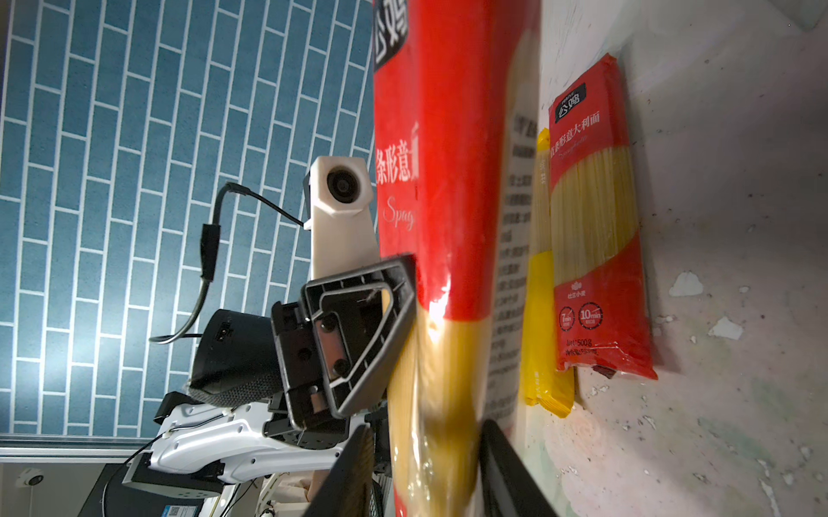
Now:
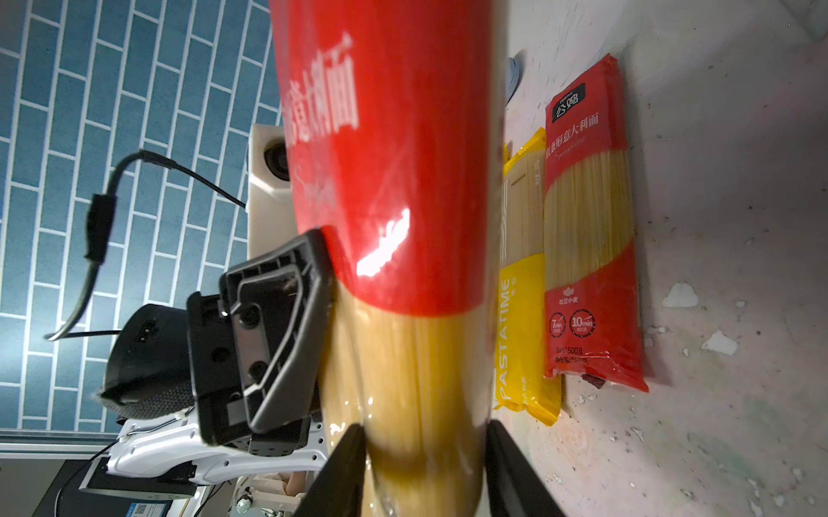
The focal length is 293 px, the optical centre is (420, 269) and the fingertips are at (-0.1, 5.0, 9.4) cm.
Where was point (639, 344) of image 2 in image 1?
[647, 334]
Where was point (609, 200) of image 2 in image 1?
[613, 196]
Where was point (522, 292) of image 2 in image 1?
[533, 289]
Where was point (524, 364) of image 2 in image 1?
[536, 359]
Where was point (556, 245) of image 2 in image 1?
[562, 241]
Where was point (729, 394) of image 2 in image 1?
[736, 378]
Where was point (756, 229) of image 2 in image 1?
[756, 216]
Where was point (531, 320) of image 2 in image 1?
[542, 316]
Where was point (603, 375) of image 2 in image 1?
[613, 365]
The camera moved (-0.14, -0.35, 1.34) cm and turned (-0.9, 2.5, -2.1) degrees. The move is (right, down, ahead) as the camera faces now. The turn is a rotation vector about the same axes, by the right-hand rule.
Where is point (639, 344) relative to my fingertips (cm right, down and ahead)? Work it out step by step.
In image 1: (647, 334)
Lens distortion: small
Corrected for the turn = (647, 334) rotated by (0.9, -2.5, 2.1) degrees = (624, 335)
Disparity in x = 624 - 639 = -15 px
Pixels from centre = 624 - 420 = 204 px
Depth = (focal length × move right - pixels from centre × move ahead) / disparity = (293 × (-0.14) - 204 × 1.34) / (-15) = (-41.02 - 273.36) / (-15) = -314.38 / (-15) = 21.0 cm
Right of the camera ≈ 15.7 cm
Down from the camera ≈ 5.0 cm
From the fingertips = (right, down, depth) - fingertips = (15.7, 5.0, 21.0) - (-0.1, 5.0, 9.4) = (15.8, 0.0, 11.6) cm
If I closed now, would that point be between the fingertips? no
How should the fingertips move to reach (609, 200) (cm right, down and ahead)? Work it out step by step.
In image 1: (613, 196)
Lens distortion: small
Corrected for the turn = (613, 196) rotated by (0.9, -2.5, 2.1) degrees = (598, 200)
Disparity in x = 598 - 609 = -11 px
Pixels from centre = 598 - 420 = 178 px
Depth = (focal length × move right - pixels from centre × move ahead) / disparity = (293 × (-0.14) - 178 × 1.34) / (-11) = (-41.02 - 238.52) / (-11) = -279.54 / (-11) = 25.4 cm
Right of the camera ≈ 16.3 cm
Down from the camera ≈ -5.6 cm
From the fingertips = (right, down, depth) - fingertips = (16.3, -5.6, 25.4) - (-0.1, 5.0, 9.4) = (16.4, -10.6, 16.0) cm
If I closed now, would that point be between the fingertips? no
